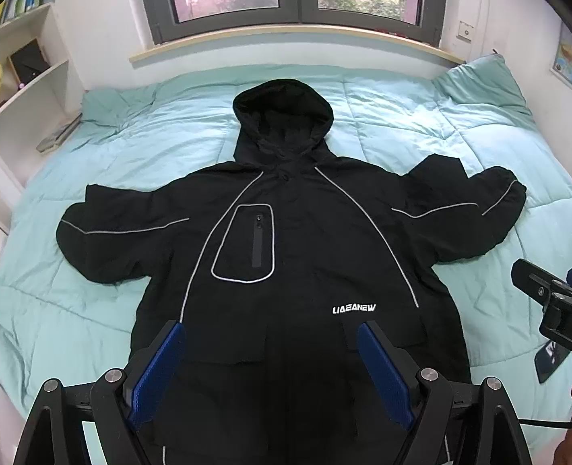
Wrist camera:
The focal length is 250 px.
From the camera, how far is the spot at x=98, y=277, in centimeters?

40.6 centimeters

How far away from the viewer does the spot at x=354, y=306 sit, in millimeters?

402 millimeters

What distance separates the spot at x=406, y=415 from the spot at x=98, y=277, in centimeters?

55.7 centimeters

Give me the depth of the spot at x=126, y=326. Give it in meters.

0.370 meters

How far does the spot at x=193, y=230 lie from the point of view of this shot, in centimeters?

49.4 centimeters

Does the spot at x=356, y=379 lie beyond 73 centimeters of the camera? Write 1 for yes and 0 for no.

0

